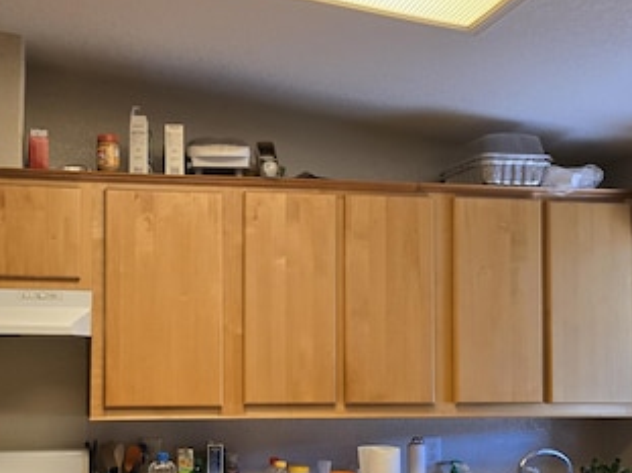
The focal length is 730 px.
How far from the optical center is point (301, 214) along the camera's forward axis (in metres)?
2.73

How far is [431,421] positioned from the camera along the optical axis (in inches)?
123

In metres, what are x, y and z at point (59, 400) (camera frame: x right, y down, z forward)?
(-0.99, 0.63, 2.65)

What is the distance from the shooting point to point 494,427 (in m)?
3.21

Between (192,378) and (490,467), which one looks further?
(490,467)

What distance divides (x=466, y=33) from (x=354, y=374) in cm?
119

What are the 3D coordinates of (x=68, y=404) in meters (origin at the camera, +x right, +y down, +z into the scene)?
(-0.96, 0.65, 2.66)

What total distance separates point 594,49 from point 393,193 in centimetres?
79

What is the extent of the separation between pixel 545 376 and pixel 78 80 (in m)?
2.16

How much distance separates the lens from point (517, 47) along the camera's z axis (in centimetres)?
246

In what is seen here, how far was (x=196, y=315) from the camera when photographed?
2546 millimetres

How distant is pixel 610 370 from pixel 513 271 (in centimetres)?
56

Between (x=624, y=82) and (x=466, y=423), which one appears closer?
(x=624, y=82)

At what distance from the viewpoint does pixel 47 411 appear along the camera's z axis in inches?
104

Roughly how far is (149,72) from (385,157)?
1.06m

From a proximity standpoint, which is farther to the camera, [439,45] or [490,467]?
[490,467]

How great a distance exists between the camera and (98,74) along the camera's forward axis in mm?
2886

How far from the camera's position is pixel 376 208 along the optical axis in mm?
2818

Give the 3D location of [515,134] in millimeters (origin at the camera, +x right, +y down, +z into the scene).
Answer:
(756, -377, 3096)

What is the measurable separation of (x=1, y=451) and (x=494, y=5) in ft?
7.26

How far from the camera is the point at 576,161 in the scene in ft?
11.5
